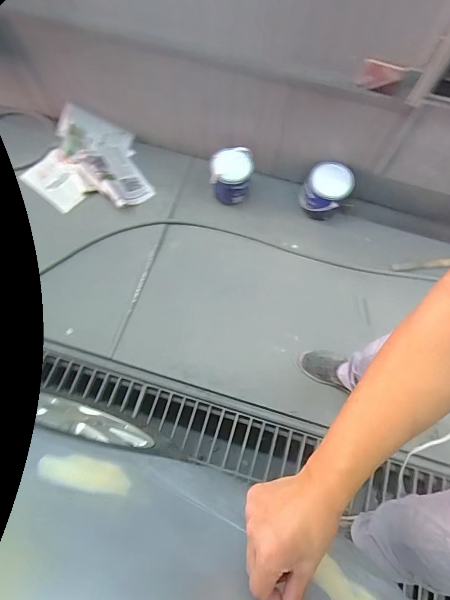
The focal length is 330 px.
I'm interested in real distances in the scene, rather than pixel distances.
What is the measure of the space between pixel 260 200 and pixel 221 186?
0.584 feet

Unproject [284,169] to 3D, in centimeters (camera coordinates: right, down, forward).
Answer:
(23.8, -52.0, 131.8)

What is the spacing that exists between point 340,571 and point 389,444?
268mm

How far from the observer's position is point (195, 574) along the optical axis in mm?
336

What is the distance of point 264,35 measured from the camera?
803mm

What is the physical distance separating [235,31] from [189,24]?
0.107 m

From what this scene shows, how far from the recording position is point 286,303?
1.213 metres

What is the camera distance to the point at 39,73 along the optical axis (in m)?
1.148

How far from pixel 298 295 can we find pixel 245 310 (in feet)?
0.673

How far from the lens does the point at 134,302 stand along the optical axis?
117.3cm

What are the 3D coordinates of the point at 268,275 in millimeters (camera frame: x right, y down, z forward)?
(162, -91, 1237)

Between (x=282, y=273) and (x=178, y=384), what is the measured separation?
55.2cm

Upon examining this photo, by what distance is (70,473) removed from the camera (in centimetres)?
37.6

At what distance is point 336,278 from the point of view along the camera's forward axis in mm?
1237

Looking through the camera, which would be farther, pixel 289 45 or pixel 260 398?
pixel 260 398

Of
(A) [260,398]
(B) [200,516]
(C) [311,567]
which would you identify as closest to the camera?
(C) [311,567]

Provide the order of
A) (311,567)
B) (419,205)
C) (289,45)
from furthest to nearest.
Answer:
(419,205)
(289,45)
(311,567)

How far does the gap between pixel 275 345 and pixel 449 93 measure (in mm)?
839

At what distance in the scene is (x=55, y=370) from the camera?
3.604 ft

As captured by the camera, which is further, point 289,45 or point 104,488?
point 289,45

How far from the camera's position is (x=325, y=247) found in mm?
1263

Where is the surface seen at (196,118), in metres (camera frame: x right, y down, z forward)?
(-0.103, -0.655, 1.192)
